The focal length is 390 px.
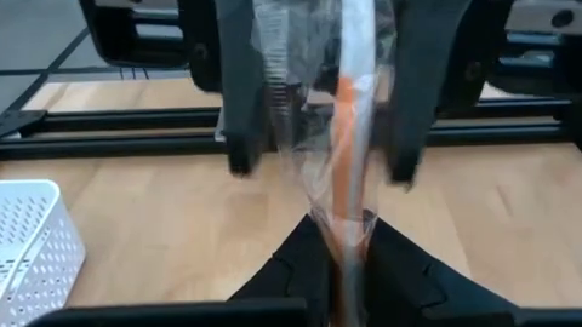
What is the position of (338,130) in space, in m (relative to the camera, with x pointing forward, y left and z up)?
(0.075, -0.009, 0.006)

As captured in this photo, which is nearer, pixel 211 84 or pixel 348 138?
pixel 348 138

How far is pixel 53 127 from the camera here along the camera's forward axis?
20.55 inches

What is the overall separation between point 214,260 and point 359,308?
313 mm

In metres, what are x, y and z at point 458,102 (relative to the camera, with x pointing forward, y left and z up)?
(0.128, -0.056, 0.020)

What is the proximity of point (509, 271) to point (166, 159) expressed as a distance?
15.25 inches

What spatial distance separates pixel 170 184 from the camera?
1.480 ft

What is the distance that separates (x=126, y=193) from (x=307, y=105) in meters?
0.414

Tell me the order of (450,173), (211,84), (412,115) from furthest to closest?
(450,173) → (211,84) → (412,115)

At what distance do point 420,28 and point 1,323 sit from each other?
315 millimetres

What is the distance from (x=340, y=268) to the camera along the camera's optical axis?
0.079 meters

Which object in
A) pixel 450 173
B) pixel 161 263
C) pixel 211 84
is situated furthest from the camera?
pixel 450 173

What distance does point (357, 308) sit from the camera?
0.260ft

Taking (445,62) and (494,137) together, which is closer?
(445,62)

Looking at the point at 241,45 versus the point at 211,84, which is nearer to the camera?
the point at 241,45

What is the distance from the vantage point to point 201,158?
1.580 feet

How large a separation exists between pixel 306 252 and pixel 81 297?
34.9 centimetres

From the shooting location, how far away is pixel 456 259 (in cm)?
35.9

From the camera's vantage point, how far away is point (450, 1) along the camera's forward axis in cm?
8.7

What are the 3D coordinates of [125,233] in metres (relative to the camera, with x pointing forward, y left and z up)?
(0.404, 0.167, -0.070)

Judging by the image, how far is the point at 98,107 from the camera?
1.832 feet

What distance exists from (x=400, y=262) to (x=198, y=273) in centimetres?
32.1

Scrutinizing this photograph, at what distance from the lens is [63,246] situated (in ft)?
1.127
